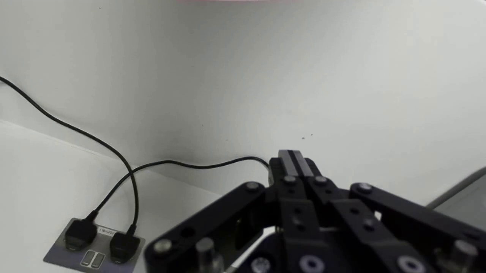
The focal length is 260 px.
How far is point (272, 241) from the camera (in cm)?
8.8
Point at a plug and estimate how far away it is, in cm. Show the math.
Location: (123, 243)
Opposite edges: (118, 232), (130, 258)
Apparent size = sqrt((130 - 118)**2 + (258 - 232)**2) = 29 px
True size ~ 5.4 cm
Distance = focal length * true size / apparent size = 260 * 5.4 / 29 = 48.4 cm
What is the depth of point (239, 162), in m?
0.588
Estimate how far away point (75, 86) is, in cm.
51.2
